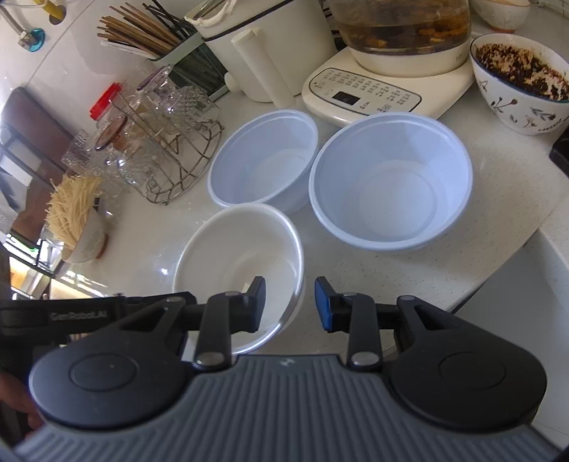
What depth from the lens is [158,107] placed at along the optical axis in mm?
315

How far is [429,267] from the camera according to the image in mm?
172

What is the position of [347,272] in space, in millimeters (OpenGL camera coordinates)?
(45, -40, -199)

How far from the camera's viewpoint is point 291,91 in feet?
1.010

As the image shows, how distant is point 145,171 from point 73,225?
0.212 meters

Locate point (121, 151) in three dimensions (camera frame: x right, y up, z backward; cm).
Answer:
(-21.6, 9.0, -28.5)

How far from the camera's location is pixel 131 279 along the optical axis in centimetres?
32.0

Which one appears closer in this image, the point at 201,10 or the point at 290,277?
the point at 290,277

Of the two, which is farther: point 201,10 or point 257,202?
point 201,10

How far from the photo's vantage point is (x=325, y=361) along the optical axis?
56 millimetres

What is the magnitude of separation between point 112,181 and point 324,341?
471 mm

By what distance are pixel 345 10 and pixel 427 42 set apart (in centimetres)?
8.7

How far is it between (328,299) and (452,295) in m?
0.116

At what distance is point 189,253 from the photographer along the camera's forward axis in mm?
197

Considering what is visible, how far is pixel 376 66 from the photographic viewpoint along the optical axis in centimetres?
23.1

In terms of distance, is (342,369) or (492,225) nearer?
(342,369)

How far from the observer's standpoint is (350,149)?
21.0 cm

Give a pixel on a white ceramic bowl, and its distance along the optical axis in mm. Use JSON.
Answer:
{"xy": [242, 256], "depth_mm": 206}

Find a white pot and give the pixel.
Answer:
(267,46)
